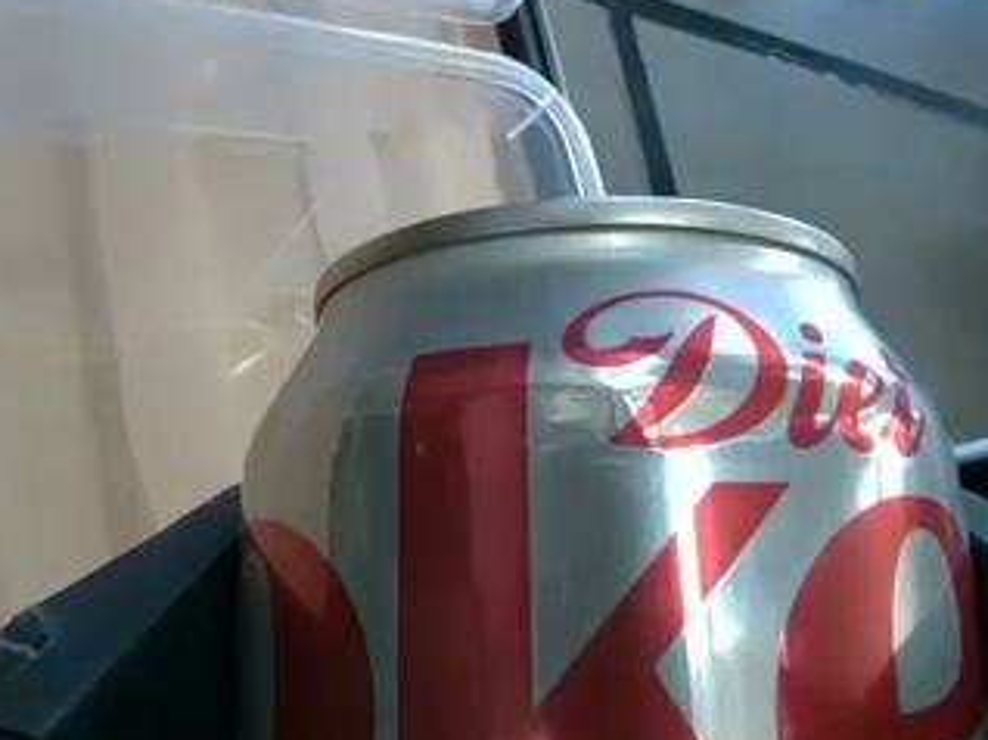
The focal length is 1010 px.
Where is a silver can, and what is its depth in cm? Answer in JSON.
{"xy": [616, 601], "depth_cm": 7.1}
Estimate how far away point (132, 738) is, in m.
0.07
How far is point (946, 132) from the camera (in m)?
2.77
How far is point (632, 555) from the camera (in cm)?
7.2
